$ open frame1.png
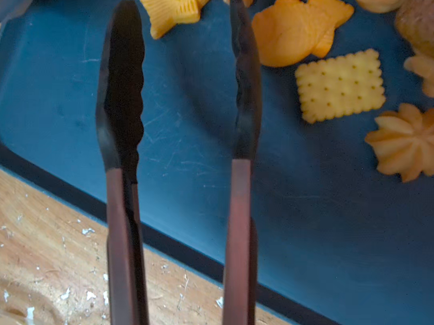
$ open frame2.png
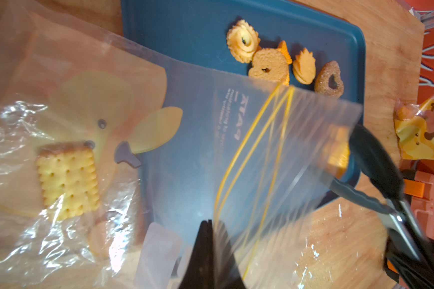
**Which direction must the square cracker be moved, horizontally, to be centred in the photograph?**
right

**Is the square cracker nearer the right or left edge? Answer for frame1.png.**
right

